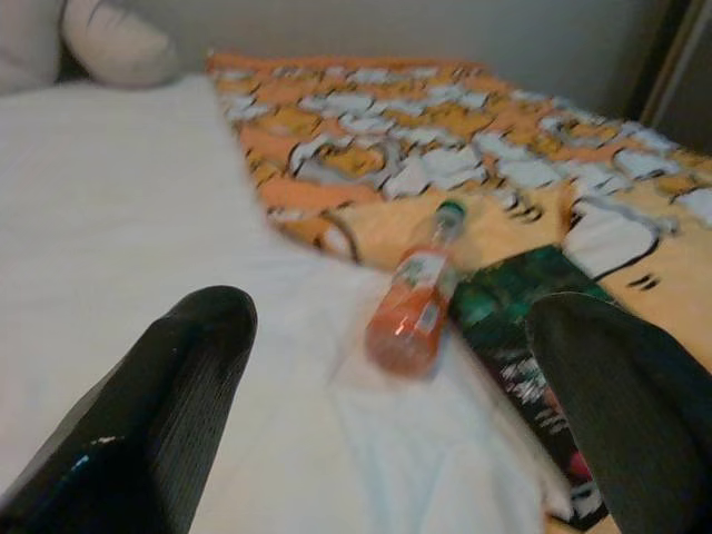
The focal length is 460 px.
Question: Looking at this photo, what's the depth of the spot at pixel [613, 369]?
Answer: 7.5 cm

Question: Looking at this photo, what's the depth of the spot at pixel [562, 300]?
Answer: 9.5 cm

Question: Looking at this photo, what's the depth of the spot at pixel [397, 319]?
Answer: 31.8 cm

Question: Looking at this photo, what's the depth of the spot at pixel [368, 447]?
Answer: 29.0 cm

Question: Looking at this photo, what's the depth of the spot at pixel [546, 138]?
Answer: 80.0 cm

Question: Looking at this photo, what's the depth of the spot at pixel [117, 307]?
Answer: 38.1 cm

